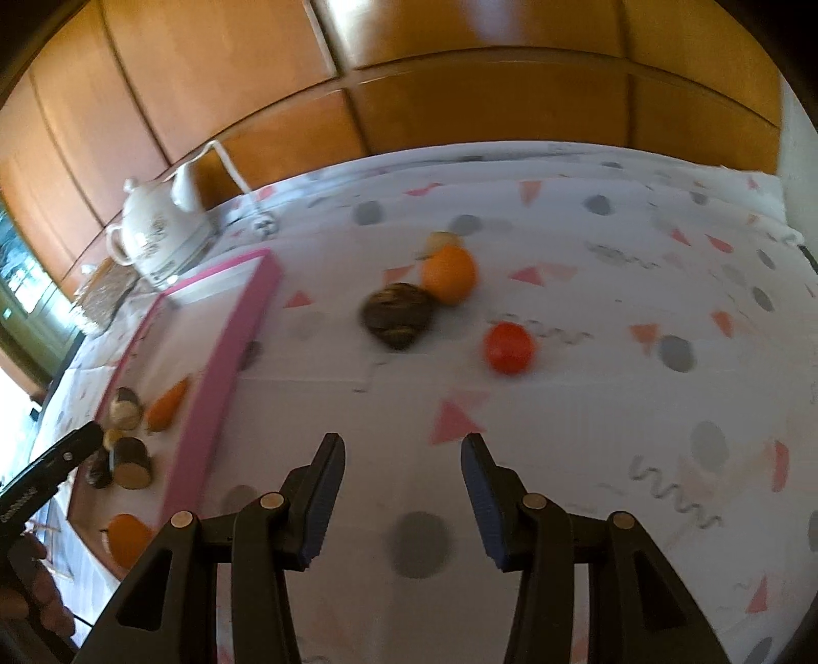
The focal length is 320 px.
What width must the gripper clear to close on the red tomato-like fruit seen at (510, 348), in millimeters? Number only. 28
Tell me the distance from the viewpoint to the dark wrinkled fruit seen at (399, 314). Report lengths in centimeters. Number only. 18.2
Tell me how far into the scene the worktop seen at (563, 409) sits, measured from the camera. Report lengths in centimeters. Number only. 14.5
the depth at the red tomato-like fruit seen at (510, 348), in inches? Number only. 6.1
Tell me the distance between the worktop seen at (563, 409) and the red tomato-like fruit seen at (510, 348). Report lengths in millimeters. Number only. 43
